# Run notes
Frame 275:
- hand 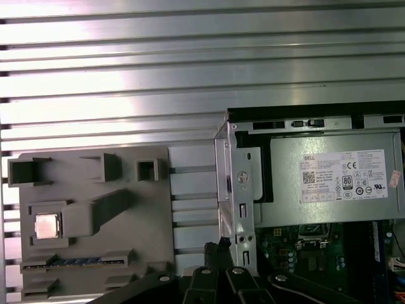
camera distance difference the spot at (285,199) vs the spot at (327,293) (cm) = 12.4
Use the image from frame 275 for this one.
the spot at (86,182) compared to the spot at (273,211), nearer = spot at (273,211)
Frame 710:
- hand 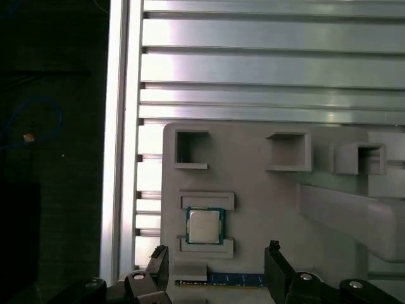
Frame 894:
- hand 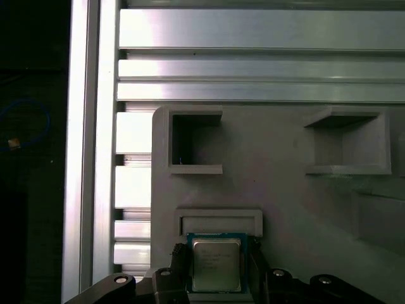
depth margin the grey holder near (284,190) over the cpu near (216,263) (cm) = 2.7
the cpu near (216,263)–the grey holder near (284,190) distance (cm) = 7.0
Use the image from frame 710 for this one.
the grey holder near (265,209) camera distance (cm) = 26.3
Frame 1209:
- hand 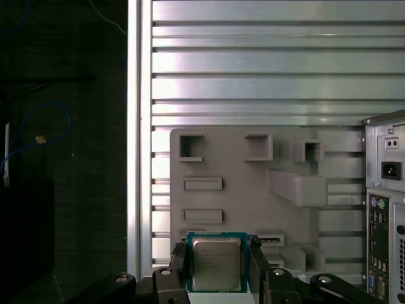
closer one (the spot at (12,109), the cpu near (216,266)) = cpu near (216,266)
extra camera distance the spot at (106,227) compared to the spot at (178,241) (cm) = 85.5
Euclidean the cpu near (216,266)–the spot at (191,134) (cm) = 21.2
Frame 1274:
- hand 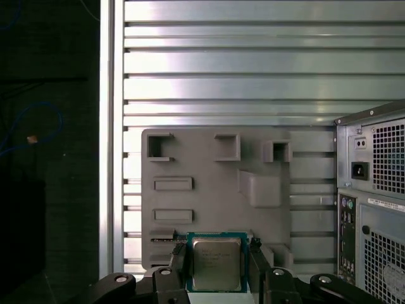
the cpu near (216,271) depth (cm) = 15.2
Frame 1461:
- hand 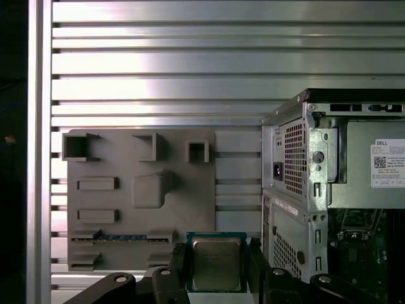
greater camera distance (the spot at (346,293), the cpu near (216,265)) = cpu near (216,265)
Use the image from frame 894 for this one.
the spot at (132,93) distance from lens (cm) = 19.0
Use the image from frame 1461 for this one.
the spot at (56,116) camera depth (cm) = 38.3
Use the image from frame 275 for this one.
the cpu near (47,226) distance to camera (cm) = 34.9
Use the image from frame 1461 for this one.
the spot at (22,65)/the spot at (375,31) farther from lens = spot at (22,65)
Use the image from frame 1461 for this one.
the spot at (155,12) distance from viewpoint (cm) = 38.0
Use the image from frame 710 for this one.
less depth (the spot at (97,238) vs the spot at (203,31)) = spot at (203,31)
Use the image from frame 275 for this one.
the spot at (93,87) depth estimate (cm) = 37.7
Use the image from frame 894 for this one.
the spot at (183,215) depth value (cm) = 16.6
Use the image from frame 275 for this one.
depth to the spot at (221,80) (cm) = 37.9
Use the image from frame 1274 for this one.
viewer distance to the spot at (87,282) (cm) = 121.7
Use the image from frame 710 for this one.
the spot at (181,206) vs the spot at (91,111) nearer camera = spot at (181,206)
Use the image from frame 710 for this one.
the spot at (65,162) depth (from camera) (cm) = 113.9
